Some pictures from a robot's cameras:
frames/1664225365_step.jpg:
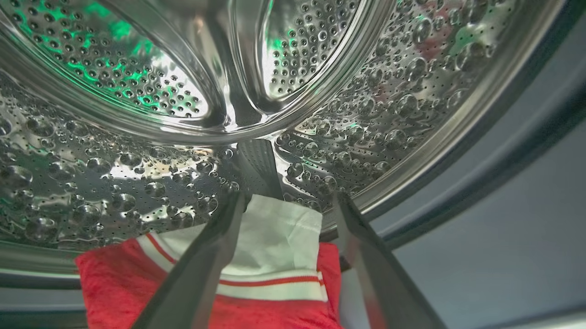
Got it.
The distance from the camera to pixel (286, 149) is 37.8 cm.
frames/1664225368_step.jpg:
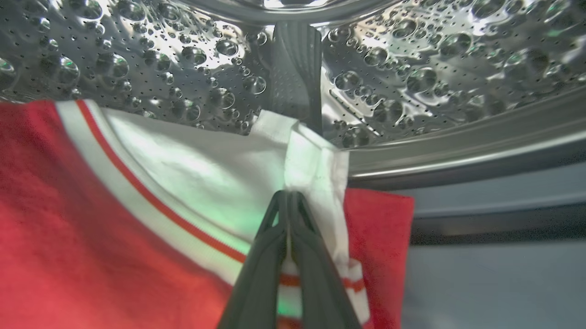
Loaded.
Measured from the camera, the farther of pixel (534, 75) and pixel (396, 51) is pixel (396, 51).
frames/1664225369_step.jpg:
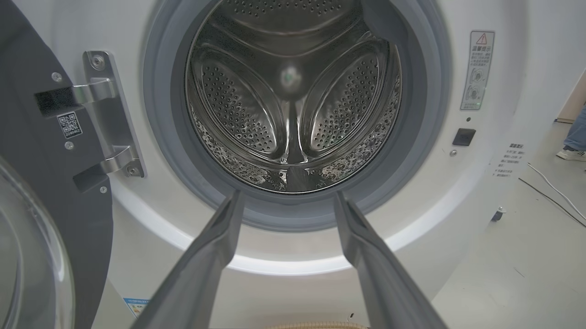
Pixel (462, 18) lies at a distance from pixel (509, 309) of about 87.8 cm.
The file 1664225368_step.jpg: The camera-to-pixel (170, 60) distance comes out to 23.6 cm.
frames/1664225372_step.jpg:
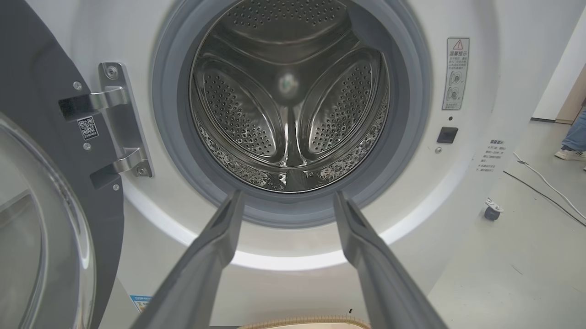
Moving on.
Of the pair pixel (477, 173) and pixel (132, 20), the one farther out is pixel (477, 173).
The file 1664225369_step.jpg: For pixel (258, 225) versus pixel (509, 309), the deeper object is pixel (509, 309).
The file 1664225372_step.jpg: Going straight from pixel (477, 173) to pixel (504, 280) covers 75.6 cm.
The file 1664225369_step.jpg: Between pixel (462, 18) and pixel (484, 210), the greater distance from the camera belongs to pixel (484, 210).
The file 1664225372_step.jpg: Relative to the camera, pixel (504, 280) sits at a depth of 71.7 cm.
